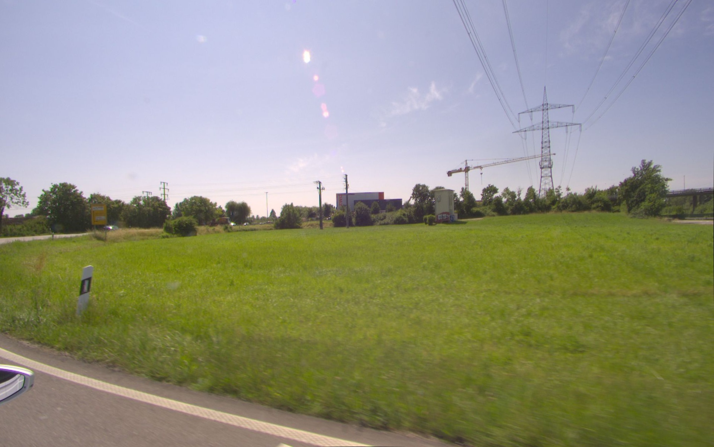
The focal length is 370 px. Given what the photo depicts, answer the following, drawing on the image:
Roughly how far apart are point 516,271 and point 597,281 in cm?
301

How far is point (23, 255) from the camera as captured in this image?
2047 centimetres

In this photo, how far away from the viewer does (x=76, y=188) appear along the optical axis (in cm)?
6748

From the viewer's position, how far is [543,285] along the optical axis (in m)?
11.1

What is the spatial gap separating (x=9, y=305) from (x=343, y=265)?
40.5ft

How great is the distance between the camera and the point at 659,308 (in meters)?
7.68

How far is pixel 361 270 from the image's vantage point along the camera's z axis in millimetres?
15714

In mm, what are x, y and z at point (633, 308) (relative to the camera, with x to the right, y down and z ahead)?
(6153, 1667, 8123)

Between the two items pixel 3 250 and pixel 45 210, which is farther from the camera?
pixel 45 210

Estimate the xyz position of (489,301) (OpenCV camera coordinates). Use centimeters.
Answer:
(329, 171, 909)

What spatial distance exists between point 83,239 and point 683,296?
5388 cm

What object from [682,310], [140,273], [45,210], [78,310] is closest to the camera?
[78,310]

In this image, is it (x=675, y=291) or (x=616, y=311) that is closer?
(x=616, y=311)

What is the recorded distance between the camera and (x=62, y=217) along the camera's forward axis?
65005mm

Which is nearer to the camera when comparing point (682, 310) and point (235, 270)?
point (682, 310)

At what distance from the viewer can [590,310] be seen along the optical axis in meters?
8.05

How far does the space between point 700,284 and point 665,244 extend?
21.0 metres

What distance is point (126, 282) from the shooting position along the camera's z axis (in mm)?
12887

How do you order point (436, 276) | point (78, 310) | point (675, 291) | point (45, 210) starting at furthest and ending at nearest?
point (45, 210), point (436, 276), point (675, 291), point (78, 310)

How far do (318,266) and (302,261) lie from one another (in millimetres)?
3095

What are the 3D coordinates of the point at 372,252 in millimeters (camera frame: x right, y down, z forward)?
(1057, 1448, 24979)

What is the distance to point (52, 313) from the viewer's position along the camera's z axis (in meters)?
5.85

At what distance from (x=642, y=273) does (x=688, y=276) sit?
122cm
